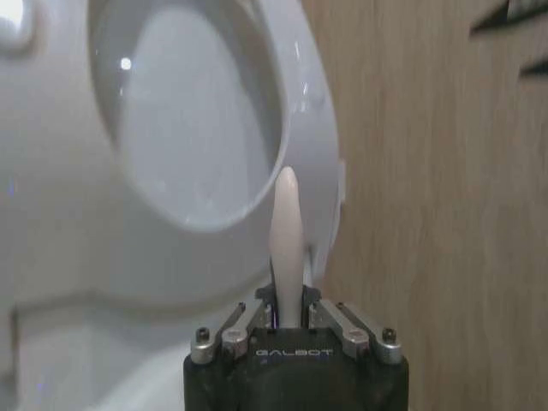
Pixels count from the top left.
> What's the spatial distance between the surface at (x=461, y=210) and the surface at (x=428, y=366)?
about 25.4 centimetres
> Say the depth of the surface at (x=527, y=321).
about 44.8 centimetres
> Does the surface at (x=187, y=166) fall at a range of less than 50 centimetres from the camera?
yes
